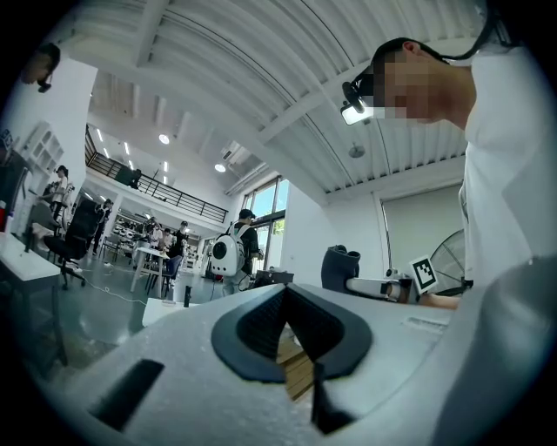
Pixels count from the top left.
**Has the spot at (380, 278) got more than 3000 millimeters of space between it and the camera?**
Nope.

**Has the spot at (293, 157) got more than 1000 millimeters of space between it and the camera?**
Yep.

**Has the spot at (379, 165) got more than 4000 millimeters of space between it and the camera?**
Nope.

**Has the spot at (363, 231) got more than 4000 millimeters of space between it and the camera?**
Nope.

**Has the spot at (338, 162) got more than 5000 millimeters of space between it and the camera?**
Nope.

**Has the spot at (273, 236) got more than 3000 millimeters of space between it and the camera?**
Yep.

